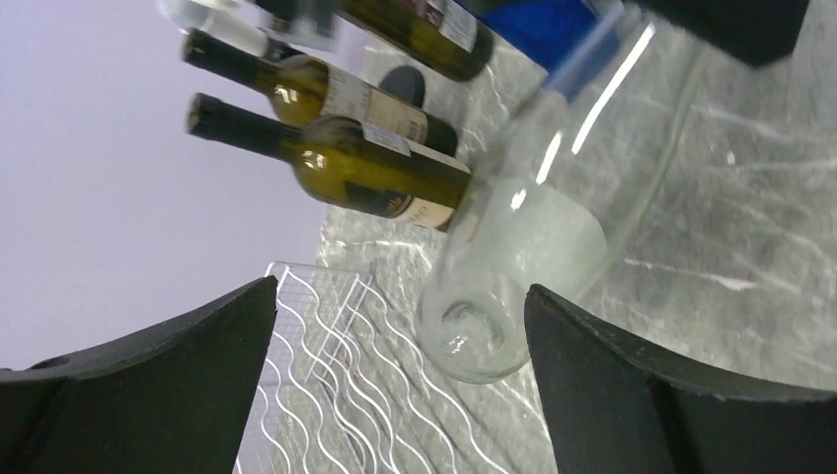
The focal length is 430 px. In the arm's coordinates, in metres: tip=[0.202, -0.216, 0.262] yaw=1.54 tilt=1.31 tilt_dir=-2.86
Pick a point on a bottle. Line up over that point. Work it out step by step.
Bottle: at (367, 172)
Where the gripper would land: (667, 329)
Error right in the picture ≈ -0.145 m
Error up in the picture ≈ 0.120 m
Picture right, in the arm's axes = (cos(yaw), sin(yaw)) = (cos(1.54), sin(1.54)) = (0.031, 1.000)
Picture up, in the arm's axes = (-sin(yaw), cos(yaw)) = (-1.000, 0.031)
Move = error right × picture right + error up × picture up = -0.145 × (0.031, 1.000) + 0.120 × (-1.000, 0.031) = (-0.124, -0.141) m
New position = tip + move = (0.202, -0.216) + (-0.124, -0.141) = (0.078, -0.357) m
Length of the move = √((-0.124)² + (-0.141)²) = 0.188 m
Already lined up (within 0.02 m)? 0.188 ≥ 0.02, so no
